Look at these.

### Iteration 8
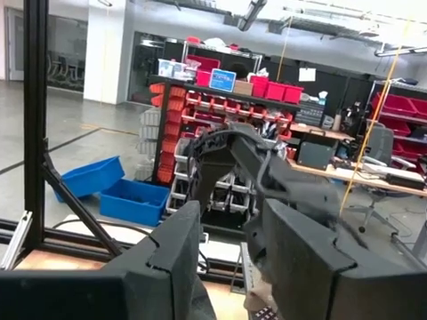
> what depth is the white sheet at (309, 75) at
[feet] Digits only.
17
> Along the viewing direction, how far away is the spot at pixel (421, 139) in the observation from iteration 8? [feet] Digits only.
17

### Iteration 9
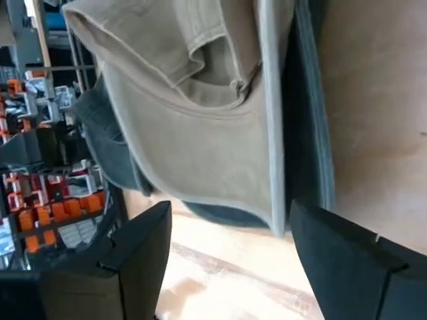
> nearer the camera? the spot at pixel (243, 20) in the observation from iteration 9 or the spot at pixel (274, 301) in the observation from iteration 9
spot at pixel (243, 20) in the observation from iteration 9

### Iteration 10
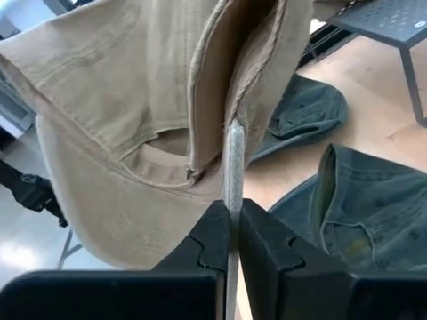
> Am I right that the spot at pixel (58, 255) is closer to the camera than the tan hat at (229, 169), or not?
no
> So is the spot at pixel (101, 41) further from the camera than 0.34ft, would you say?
yes
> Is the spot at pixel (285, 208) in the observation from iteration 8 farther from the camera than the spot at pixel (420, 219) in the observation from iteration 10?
no

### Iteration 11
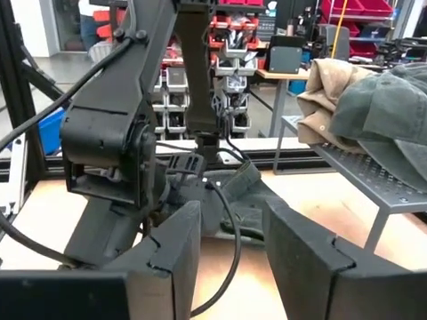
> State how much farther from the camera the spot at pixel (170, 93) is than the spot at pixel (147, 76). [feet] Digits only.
7

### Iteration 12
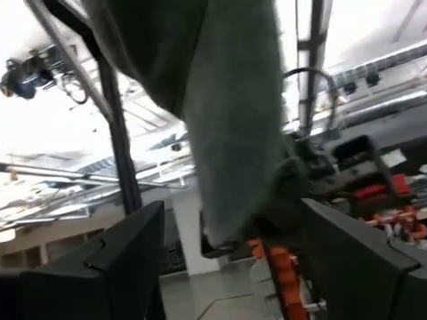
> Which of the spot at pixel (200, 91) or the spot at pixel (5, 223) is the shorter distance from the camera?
spot at pixel (200, 91)
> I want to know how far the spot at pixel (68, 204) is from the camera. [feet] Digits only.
16
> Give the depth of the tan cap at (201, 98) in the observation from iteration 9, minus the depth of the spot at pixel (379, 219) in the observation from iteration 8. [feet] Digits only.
-11
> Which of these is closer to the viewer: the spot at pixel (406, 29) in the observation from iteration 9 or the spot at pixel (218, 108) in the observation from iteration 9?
spot at pixel (406, 29) in the observation from iteration 9

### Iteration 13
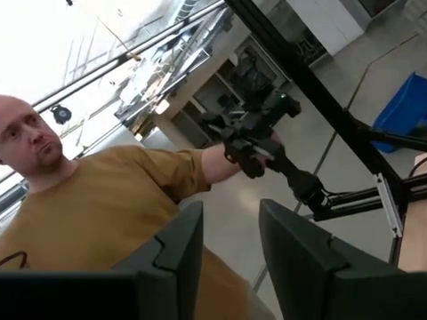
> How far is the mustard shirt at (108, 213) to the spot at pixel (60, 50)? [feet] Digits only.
11
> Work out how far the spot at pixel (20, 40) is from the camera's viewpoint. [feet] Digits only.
9
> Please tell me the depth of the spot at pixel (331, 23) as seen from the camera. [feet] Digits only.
17
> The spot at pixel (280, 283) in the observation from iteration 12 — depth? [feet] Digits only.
8
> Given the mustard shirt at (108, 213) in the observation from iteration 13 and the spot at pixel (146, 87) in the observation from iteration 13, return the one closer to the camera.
mustard shirt at (108, 213) in the observation from iteration 13
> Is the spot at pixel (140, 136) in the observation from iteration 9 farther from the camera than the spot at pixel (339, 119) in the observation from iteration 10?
no
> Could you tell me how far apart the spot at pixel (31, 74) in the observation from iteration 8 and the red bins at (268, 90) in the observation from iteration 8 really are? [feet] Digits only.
6
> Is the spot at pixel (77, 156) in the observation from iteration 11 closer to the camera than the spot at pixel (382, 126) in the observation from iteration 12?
yes
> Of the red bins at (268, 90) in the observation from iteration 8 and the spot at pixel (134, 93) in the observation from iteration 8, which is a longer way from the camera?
spot at pixel (134, 93) in the observation from iteration 8
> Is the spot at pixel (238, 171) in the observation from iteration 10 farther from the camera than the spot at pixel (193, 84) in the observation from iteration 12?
no
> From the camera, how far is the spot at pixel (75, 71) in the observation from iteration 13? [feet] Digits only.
12
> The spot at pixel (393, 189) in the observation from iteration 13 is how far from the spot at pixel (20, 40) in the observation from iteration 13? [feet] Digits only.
11
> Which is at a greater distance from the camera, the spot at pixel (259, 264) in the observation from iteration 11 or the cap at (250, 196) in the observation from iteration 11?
cap at (250, 196) in the observation from iteration 11
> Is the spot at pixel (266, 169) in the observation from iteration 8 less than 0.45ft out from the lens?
no
